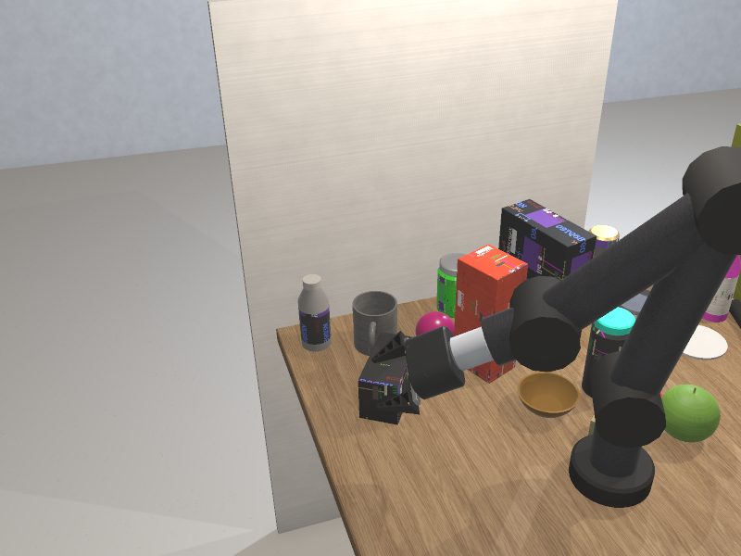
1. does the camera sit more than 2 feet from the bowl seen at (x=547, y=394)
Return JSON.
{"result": true}
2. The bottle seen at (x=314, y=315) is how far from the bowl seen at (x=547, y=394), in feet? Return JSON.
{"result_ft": 1.3}
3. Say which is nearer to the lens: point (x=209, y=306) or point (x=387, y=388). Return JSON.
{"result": "point (x=387, y=388)"}
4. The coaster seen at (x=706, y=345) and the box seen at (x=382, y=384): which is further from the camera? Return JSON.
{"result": "coaster"}
